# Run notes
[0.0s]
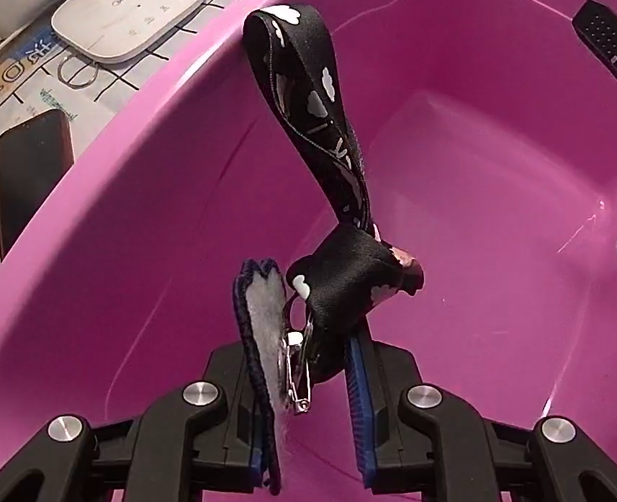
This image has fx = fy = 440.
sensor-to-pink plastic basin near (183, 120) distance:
11.5 cm
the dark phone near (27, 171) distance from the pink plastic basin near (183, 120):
27.7 cm
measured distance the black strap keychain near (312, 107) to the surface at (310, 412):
19.6 cm
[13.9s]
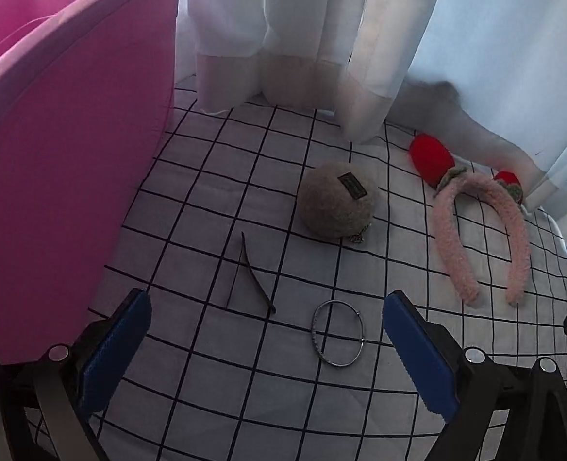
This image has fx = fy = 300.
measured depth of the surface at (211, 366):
19.1 cm
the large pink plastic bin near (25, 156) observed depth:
8.3 cm
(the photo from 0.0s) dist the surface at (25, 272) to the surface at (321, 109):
8.2 cm
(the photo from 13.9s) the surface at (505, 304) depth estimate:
25.7 cm
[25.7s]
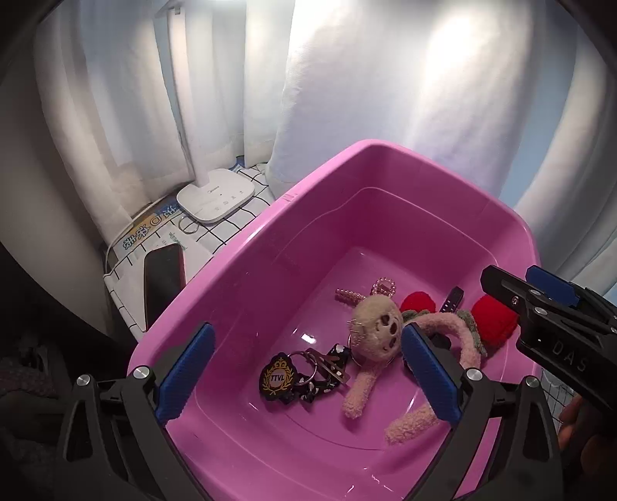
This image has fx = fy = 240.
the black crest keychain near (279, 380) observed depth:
25.4 cm
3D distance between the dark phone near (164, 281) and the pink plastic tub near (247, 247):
26.5 cm
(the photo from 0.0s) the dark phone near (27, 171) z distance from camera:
30.8 cm
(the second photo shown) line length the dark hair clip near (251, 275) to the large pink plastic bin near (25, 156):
17.6 cm
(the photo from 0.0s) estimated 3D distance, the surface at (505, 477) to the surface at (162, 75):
12.4 cm
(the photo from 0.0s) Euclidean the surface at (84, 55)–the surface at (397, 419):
42.0 cm
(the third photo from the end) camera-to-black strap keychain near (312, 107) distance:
10.6 cm
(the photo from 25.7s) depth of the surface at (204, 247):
38.0 cm
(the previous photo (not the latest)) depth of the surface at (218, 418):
17.3 cm
